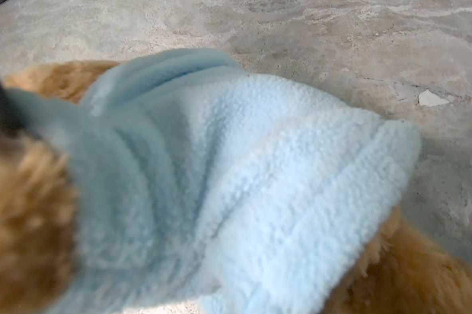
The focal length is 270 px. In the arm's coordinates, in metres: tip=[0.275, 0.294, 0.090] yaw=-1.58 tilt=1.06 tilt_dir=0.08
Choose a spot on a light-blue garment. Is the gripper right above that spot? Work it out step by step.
Light-blue garment: at (242, 176)
Going straight down, the gripper lands at: (269, 274)
Gap right in the image ≈ 0.000 m
Gap up in the image ≈ 0.018 m
Image right, in the arm's axes = (cos(yaw), sin(yaw)) = (cos(-1.58), sin(-1.58)) = (-0.009, -1.000)
Image up, in the arm's axes = (-sin(yaw), cos(yaw)) = (1.000, -0.009)
Move = gap right × image right + gap up × image up = 0.000 × (-0.009, -1.000) + 0.018 × (1.000, -0.009) = (0.018, 0.000) m
Target = tip + move = (0.275, 0.294) + (0.018, 0.000) = (0.293, 0.294) m
Length of the move = √(0.018² + 0.000²) = 0.018 m
Lined up (within 0.02 m)? 0.018 < 0.02, so yes
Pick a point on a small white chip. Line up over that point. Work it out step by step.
Small white chip: at (432, 98)
Going straight down, the gripper lands at: (269, 274)
Gap right in the image ≈ 0.117 m
Gap up in the image ≈ 0.121 m
Image right, in the arm's axes = (cos(yaw), sin(yaw)) = (cos(-1.58), sin(-1.58)) = (-0.009, -1.000)
Image up, in the arm's axes = (-sin(yaw), cos(yaw)) = (1.000, -0.009)
Move = gap right × image right + gap up × image up = 0.117 × (-0.009, -1.000) + 0.121 × (1.000, -0.009) = (0.120, -0.118) m
Target = tip + move = (0.275, 0.294) + (0.120, -0.118) = (0.395, 0.176) m
Length of the move = √(0.120² + (-0.118)²) = 0.168 m
Lined up to begin with (within 0.02 m)? 0.168 ≥ 0.02, so no
